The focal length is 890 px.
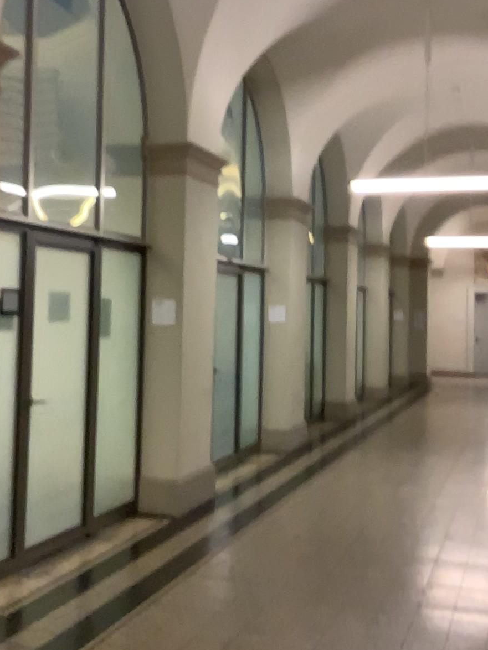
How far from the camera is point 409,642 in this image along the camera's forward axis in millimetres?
4463

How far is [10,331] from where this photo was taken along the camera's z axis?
4.87 metres

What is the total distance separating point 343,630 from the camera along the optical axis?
4617 mm

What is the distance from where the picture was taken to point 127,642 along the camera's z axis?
4.28 m

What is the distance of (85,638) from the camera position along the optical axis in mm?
4301
